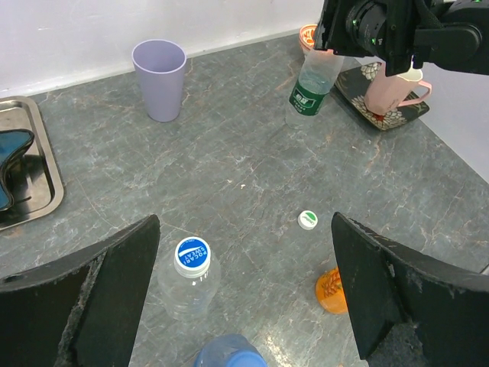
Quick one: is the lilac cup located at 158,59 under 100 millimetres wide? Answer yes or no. Yes.
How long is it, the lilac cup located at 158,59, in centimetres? 14.2 centimetres.
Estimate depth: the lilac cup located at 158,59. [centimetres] 52.9 centimetres.
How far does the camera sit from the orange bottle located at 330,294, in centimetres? 41.8 centimetres.
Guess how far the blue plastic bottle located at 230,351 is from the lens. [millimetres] 224 millimetres.
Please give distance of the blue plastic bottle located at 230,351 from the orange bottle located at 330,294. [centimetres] 23.5 centimetres.
